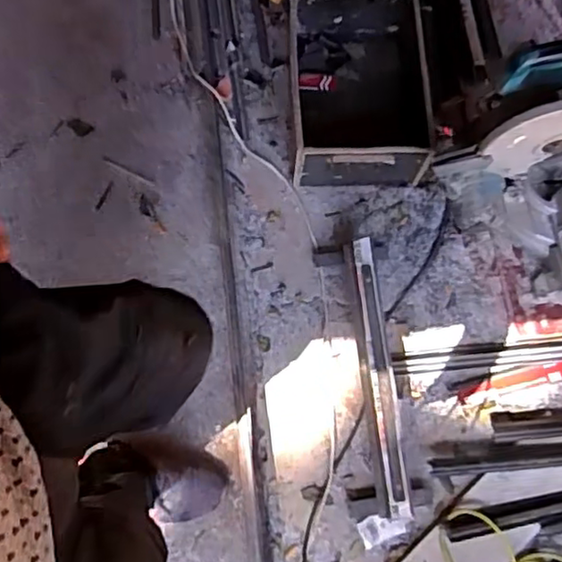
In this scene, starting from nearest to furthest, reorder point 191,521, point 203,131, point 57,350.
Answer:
point 57,350, point 191,521, point 203,131

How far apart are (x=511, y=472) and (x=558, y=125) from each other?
63.7cm

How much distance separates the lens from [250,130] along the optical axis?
1.41 m

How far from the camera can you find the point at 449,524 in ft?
4.03

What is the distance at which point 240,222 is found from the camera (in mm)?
1363

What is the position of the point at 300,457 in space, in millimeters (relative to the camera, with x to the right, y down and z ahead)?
(40, 323, 1282)

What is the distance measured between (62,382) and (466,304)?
0.95m

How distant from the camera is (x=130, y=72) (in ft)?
4.69

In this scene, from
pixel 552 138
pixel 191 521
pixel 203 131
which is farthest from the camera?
pixel 203 131

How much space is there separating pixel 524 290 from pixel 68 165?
3.308 feet

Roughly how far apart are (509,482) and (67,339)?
0.95 m

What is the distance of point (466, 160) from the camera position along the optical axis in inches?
44.74

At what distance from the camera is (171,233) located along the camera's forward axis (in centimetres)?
135.1

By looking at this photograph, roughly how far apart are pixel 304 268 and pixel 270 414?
0.29 metres

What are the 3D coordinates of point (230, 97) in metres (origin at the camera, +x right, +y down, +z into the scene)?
(-0.115, -0.420, 1.411)

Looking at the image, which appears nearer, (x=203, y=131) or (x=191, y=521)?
(x=191, y=521)

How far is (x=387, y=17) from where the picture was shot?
4.482 ft

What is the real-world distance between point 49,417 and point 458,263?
0.97 m

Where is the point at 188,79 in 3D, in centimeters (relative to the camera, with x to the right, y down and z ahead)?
(-21.1, -46.8, 142.3)

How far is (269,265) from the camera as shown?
1348 millimetres

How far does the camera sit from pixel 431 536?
1.23 metres

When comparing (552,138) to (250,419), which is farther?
(250,419)

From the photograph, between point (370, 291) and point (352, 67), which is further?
point (352, 67)
